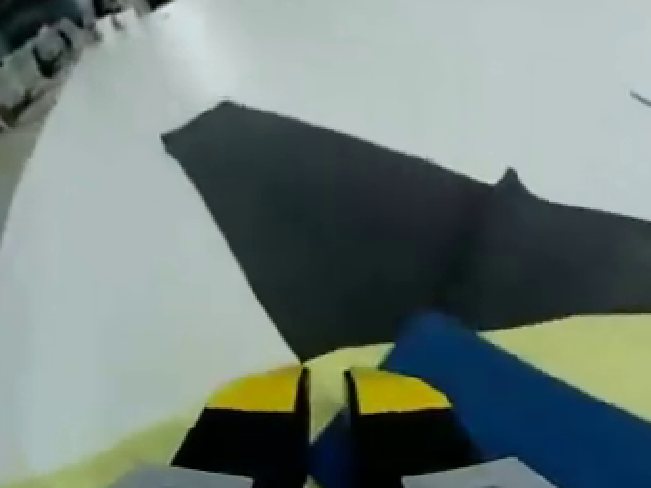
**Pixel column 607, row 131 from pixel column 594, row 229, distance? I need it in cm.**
About 9.5 centimetres.

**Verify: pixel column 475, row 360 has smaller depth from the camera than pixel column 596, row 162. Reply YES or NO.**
YES.

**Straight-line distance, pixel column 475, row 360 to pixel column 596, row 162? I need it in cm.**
About 15.0 centimetres.

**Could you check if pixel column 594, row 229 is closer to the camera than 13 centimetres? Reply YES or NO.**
NO.

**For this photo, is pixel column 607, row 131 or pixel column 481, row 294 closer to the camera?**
Pixel column 481, row 294.

